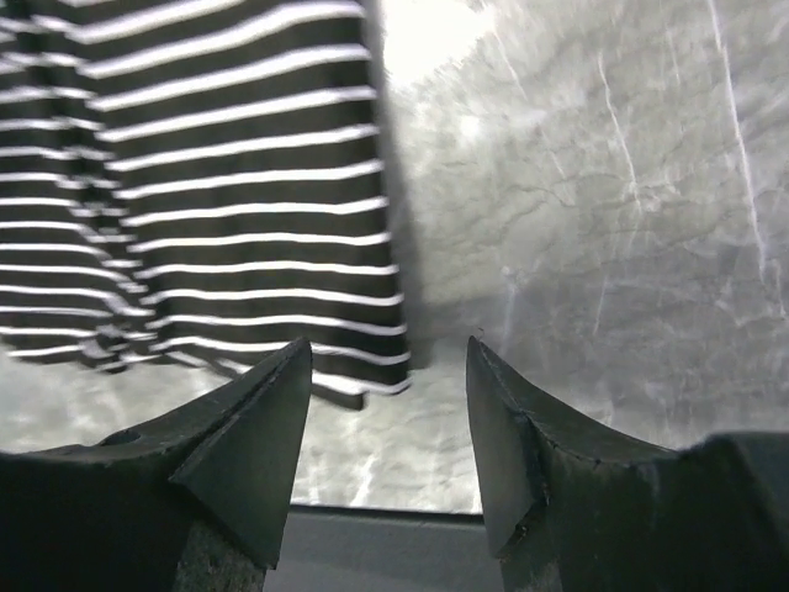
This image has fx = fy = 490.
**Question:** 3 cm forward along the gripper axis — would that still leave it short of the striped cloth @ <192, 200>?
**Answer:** yep

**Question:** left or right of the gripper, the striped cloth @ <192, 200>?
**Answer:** Left.

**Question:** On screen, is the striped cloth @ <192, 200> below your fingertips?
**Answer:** Nope.

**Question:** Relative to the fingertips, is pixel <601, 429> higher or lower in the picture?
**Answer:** Lower.

